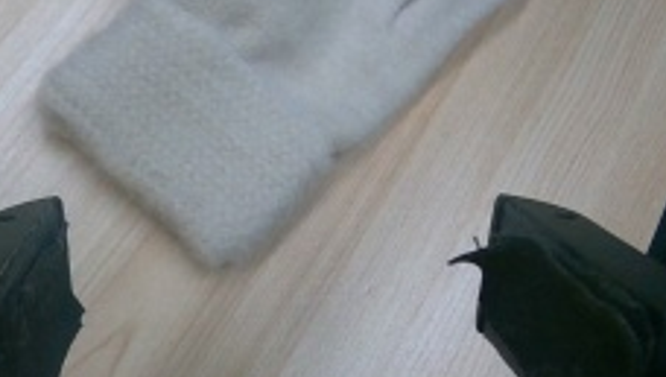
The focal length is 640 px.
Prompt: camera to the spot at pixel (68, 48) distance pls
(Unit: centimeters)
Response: Approximately 19.2 cm.

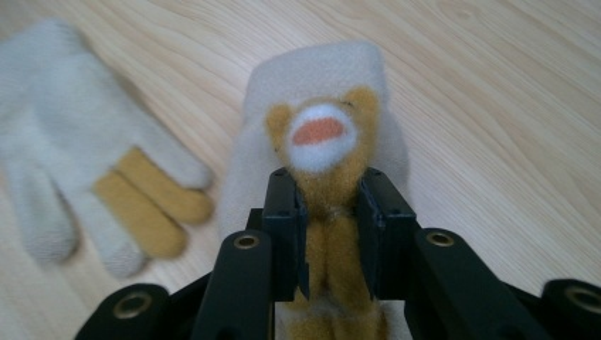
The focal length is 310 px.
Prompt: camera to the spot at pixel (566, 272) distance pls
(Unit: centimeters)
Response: Approximately 18.8 cm.

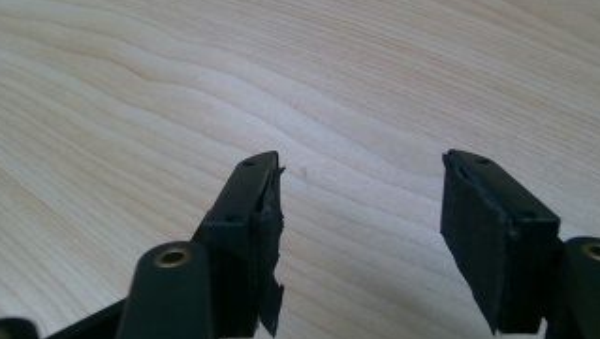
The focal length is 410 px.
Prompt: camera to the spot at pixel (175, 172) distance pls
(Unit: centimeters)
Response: Approximately 17.6 cm.

